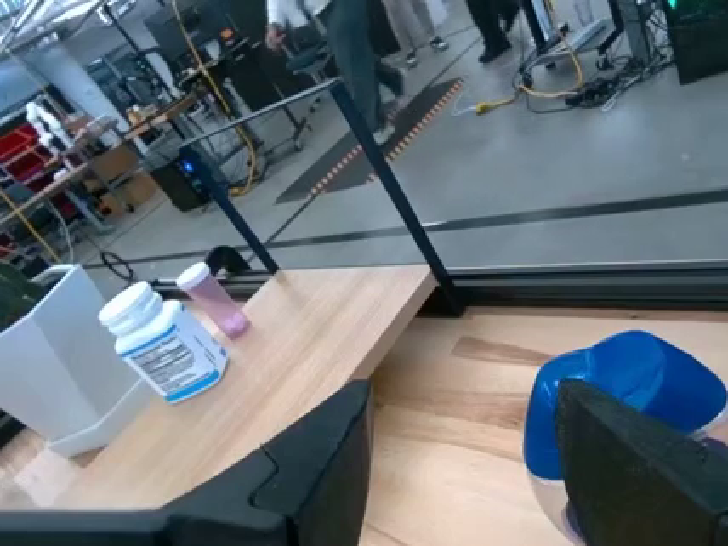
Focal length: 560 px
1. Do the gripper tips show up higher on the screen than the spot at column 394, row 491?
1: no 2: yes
2
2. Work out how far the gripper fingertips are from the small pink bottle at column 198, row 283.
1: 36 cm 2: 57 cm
1
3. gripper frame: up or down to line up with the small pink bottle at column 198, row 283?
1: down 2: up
1
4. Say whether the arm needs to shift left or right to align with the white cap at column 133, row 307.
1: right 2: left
2
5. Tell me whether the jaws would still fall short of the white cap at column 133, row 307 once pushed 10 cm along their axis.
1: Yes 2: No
1
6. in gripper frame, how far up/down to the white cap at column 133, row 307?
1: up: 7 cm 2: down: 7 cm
2
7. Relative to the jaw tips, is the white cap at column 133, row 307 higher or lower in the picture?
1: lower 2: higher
2
